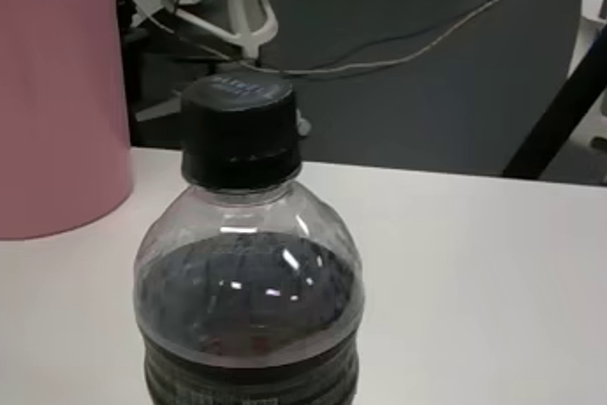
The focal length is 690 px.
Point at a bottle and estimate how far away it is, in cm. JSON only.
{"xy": [250, 368], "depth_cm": 18.3}
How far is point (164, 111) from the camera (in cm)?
278.3
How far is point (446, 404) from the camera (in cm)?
32.8
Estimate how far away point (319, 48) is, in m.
3.573
